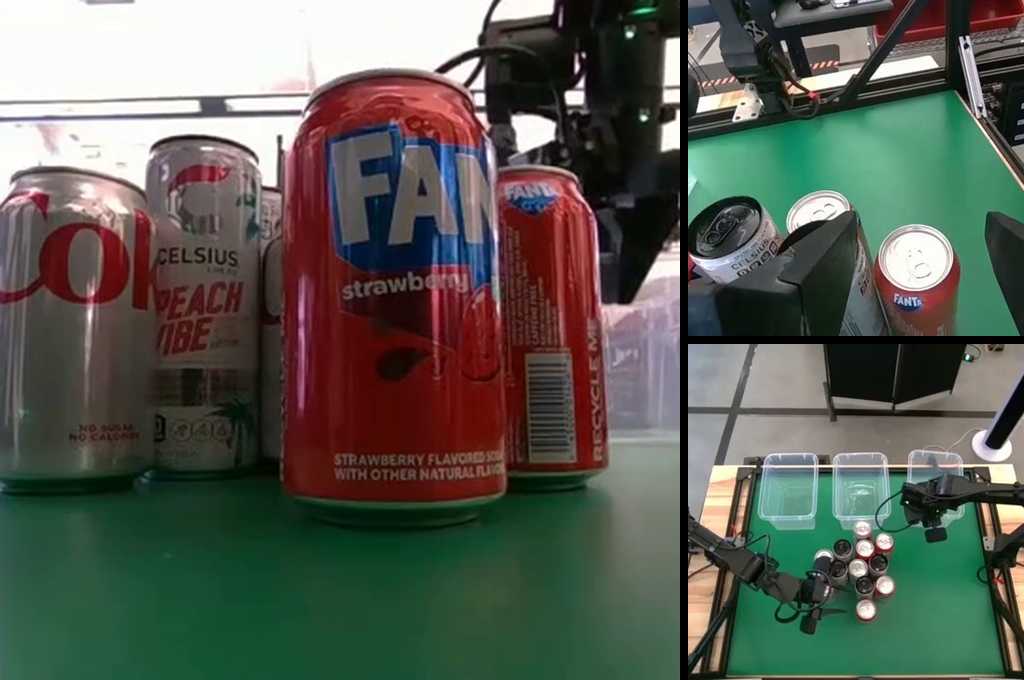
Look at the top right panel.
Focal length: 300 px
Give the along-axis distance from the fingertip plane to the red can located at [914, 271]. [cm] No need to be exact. About 8 centimetres
